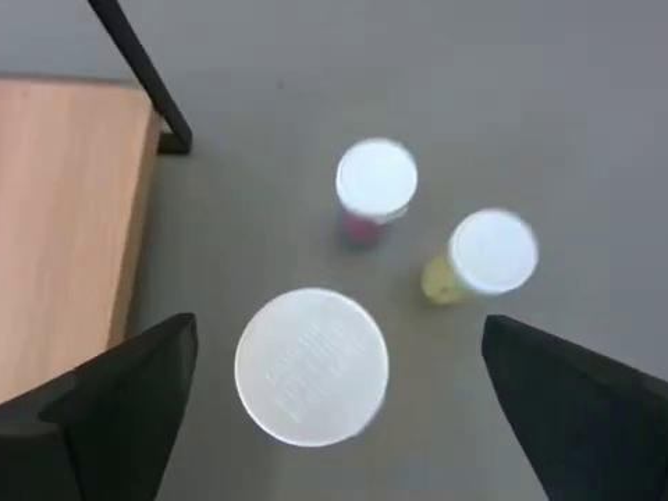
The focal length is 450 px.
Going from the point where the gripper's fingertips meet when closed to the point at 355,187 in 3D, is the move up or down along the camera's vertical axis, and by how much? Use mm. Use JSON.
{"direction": "up", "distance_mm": 42}

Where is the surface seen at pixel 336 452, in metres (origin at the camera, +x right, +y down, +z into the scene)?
(0.001, 0.083, 0.183)

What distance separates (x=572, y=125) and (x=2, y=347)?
0.857 ft

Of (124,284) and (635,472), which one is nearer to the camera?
(635,472)

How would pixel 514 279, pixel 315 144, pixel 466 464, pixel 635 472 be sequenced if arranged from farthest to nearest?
pixel 315 144
pixel 466 464
pixel 514 279
pixel 635 472

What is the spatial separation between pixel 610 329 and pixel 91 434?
0.203 metres

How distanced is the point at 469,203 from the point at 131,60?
0.153 metres

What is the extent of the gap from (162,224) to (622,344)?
209 millimetres

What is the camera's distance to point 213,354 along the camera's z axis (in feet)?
0.642

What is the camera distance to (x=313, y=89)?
0.228m

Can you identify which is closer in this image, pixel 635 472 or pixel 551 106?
pixel 635 472

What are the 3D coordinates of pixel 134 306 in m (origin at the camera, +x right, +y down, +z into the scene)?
(-0.091, 0.026, 0.198)

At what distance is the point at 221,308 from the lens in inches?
7.92

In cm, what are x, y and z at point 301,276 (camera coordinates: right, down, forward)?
(-1.5, 1.2, 20.5)

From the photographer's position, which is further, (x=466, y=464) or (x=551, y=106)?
(x=551, y=106)

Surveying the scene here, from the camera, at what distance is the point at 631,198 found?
0.699 feet

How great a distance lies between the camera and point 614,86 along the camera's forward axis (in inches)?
8.96

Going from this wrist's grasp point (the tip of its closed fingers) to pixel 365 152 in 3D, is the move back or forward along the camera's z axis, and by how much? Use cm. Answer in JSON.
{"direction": "forward", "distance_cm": 4.9}

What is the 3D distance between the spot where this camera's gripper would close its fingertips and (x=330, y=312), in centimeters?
4.9

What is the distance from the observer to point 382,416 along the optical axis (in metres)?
0.187

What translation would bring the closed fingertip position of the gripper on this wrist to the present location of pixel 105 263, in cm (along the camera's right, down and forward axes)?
(-8.6, -1.5, 4.9)

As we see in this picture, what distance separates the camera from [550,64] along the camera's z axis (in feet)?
0.756

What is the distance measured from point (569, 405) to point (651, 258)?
0.527ft

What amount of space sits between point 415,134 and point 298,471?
0.161 m

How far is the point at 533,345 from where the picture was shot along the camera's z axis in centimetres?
9.0

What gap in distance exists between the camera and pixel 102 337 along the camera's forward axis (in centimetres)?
15.2

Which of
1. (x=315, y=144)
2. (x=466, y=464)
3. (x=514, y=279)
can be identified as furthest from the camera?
(x=315, y=144)
